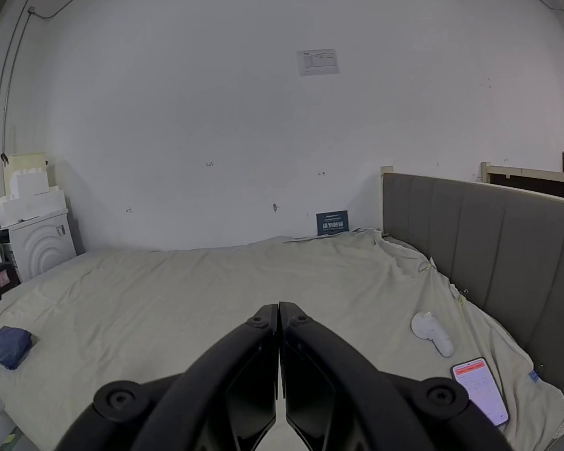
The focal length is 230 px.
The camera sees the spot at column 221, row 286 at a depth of 0.761 metres.
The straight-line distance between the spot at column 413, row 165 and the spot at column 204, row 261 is 1.232 metres.
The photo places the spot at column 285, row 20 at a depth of 0.943 metres.
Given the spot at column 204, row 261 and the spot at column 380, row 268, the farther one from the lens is the spot at column 204, row 261.
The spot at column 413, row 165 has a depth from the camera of 1.128 metres.
